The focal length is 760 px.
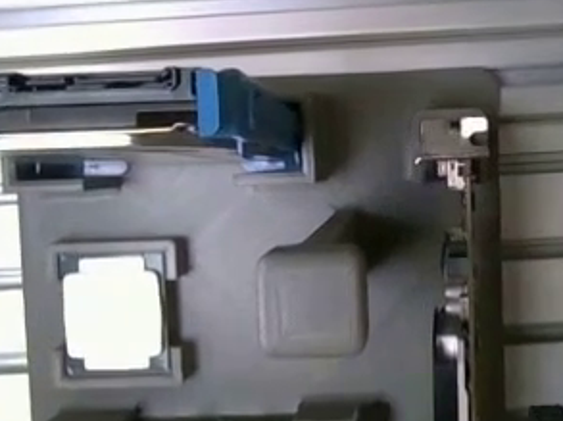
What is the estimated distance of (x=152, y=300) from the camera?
340 mm

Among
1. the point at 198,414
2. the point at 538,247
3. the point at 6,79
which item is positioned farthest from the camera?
the point at 198,414

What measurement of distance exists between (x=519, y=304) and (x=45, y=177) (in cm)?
21.2

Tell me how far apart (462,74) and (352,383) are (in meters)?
0.148

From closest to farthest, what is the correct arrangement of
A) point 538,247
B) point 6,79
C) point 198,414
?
point 6,79, point 538,247, point 198,414

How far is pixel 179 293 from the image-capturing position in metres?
0.353

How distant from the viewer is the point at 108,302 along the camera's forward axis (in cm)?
34.3

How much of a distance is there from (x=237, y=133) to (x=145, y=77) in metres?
0.027

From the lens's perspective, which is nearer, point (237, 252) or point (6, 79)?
point (6, 79)

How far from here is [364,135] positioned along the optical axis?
0.337 m

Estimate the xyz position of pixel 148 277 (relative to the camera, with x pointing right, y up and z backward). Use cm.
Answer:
(-5.6, -2.9, -34.0)

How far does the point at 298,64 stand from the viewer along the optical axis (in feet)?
1.135

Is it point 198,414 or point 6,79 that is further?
point 198,414

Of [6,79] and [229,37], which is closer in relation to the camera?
[6,79]

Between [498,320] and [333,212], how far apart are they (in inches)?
3.51

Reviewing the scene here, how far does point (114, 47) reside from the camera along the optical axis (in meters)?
0.359

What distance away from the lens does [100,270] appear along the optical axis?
344 millimetres

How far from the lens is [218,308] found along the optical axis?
1.152ft

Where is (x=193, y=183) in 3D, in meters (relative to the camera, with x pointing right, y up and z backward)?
(-0.039, 0.012, -0.350)

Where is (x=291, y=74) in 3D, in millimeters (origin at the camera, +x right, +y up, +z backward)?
(5, 62, -347)

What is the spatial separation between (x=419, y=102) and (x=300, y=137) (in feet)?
0.208

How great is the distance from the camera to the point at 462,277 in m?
0.261

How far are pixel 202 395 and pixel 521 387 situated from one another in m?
0.146
